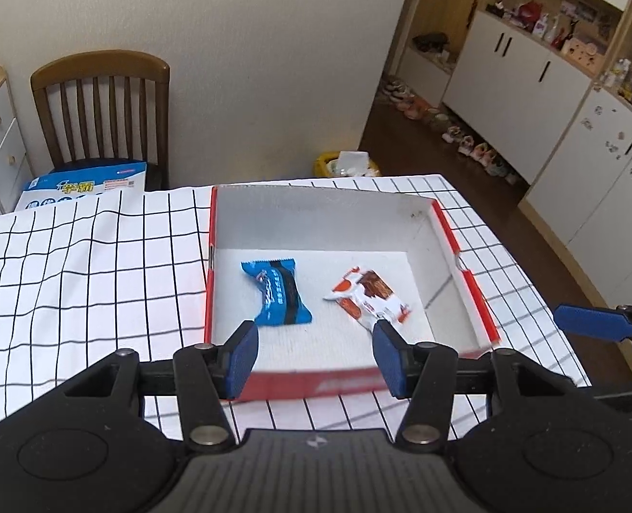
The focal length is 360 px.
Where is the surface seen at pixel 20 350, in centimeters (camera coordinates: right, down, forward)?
(-33.7, 11.2, 29.9)

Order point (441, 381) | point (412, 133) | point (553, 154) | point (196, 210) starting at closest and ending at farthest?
point (441, 381) < point (196, 210) < point (553, 154) < point (412, 133)

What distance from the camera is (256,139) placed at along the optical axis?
1.244 metres

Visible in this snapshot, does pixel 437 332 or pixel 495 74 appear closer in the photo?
pixel 437 332

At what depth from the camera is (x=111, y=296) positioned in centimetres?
37.9

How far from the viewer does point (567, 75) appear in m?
1.446

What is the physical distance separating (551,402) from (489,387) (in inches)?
1.04

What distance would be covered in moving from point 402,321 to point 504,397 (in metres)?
0.360

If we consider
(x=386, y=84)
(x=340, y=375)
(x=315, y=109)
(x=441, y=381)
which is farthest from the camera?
(x=386, y=84)

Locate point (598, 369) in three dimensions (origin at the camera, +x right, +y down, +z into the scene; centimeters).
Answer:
(142.9, 59.0, 135.0)

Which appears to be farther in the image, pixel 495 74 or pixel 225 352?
pixel 495 74

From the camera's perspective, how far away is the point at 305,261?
47.0 cm

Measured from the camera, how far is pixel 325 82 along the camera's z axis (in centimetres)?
116.0

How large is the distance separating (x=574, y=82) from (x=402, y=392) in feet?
7.060

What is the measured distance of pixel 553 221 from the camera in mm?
1783

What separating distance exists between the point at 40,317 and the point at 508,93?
95.24 inches

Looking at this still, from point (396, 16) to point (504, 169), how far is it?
1522 mm

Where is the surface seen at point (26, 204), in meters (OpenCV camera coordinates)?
(-0.807, -0.136, 0.759)

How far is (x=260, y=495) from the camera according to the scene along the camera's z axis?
0.046 meters

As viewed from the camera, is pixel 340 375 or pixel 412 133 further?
pixel 412 133

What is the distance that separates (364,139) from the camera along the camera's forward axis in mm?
2164

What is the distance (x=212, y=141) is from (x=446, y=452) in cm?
125.9

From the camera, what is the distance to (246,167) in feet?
4.339
